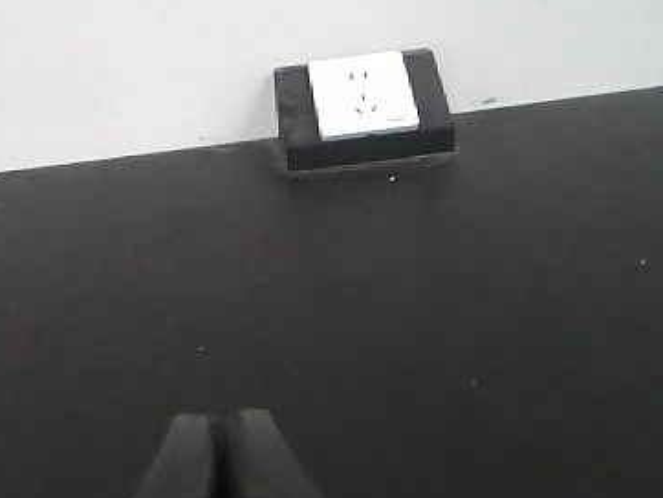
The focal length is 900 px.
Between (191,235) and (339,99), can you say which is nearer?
(191,235)

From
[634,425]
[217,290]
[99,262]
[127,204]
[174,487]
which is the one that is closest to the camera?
[174,487]

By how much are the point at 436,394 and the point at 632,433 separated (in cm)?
9.7

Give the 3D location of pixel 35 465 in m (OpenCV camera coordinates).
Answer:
(-0.156, 0.116, 0.465)

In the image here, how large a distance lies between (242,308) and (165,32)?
0.328m

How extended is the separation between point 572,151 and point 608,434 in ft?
1.192

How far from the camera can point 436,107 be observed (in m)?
0.801

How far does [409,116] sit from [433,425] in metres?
0.374

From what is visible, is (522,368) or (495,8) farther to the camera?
(495,8)

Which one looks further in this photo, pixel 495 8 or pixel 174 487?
pixel 495 8

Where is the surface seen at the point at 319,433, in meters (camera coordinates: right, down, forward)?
(-0.006, 0.097, 0.478)

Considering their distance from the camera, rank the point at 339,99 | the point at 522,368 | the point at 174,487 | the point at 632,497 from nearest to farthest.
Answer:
the point at 174,487 < the point at 632,497 < the point at 522,368 < the point at 339,99

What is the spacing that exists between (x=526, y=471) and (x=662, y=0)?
0.568 m

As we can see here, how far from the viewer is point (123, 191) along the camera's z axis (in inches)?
30.44

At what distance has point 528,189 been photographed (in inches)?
28.48

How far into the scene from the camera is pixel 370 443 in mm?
469

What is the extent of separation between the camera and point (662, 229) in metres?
0.652

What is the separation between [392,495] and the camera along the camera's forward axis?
437 millimetres

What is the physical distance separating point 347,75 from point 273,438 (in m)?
0.729

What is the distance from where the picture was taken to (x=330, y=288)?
2.003ft

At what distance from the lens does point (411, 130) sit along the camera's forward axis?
786mm

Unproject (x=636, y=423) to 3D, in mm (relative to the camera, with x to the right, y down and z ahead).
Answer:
(150, 87, 475)

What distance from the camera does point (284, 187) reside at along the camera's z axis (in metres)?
0.759
